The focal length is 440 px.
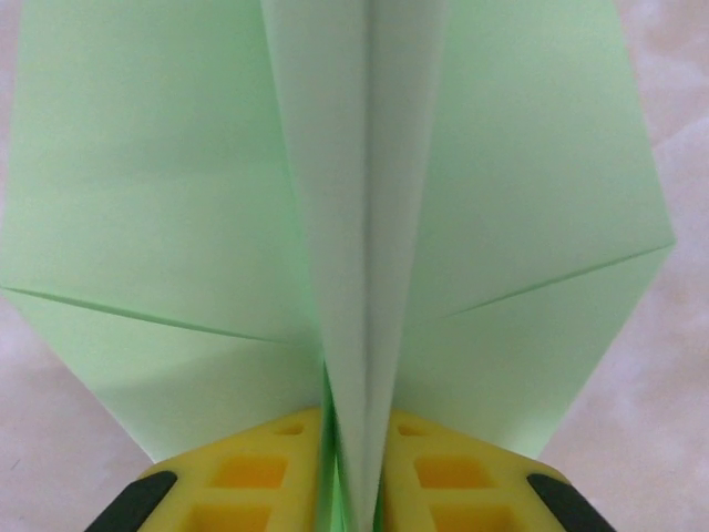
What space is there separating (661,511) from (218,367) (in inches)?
4.52

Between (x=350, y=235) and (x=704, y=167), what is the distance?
2.87 inches

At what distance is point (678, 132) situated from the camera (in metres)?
0.08

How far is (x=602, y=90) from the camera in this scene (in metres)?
0.08

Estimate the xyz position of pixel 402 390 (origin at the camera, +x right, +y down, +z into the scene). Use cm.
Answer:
(1.2, 2.5, 9.1)

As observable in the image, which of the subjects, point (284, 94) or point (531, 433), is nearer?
point (284, 94)

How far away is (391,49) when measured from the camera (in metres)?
0.07

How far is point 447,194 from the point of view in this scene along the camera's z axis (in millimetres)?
83

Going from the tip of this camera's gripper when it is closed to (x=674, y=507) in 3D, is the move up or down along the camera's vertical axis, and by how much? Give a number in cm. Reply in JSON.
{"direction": "down", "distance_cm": 2.5}

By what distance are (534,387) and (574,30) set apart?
0.07 meters

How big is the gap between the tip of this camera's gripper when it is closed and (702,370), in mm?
82

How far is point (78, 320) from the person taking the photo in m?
0.08

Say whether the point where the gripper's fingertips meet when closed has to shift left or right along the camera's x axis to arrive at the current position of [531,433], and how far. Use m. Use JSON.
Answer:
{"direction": "right", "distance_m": 0.041}

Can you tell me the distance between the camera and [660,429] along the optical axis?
102 mm

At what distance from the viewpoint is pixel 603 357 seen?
3.74 inches

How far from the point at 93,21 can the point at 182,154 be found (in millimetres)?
25

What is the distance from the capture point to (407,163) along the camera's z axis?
0.262 ft

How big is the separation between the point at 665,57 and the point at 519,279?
4.9 centimetres

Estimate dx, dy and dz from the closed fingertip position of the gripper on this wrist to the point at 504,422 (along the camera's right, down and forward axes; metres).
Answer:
(0.034, -0.001, 0.002)

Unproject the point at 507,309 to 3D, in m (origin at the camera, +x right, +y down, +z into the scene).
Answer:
(0.033, 0.008, 0.089)

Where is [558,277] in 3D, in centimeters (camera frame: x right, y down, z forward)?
(4.3, 0.2, 8.9)

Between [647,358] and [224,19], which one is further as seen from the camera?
[647,358]

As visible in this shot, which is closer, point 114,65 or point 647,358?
point 114,65

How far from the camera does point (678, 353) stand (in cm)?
9.7

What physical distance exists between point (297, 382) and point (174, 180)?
0.151 feet
